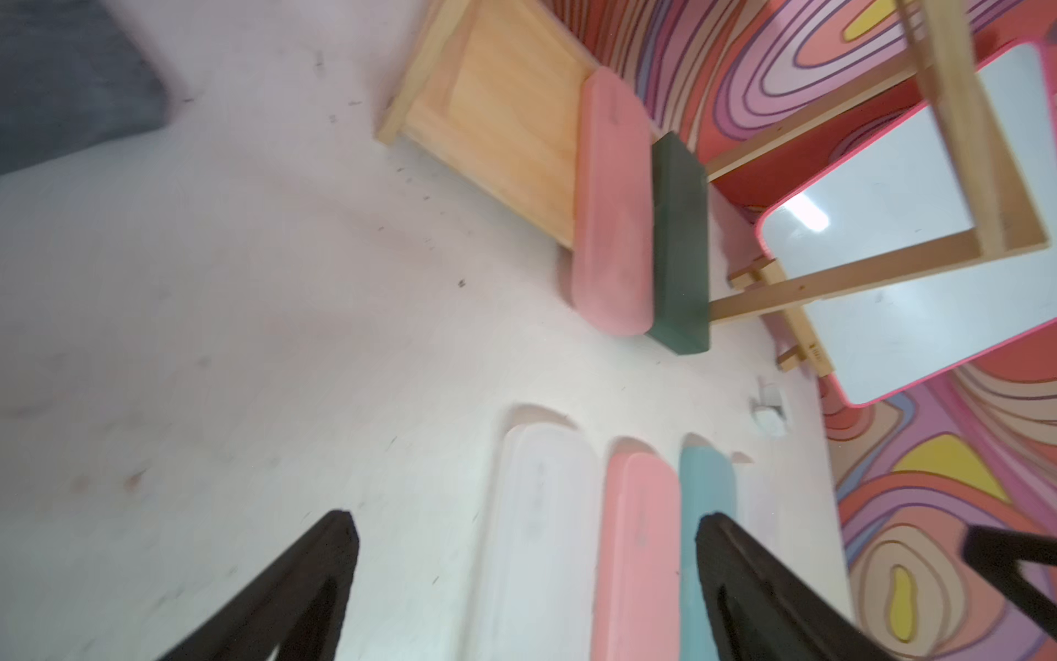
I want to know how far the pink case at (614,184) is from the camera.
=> 11.3 inches
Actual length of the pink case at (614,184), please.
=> 8.3 inches
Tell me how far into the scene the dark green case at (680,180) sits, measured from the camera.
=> 13.6 inches
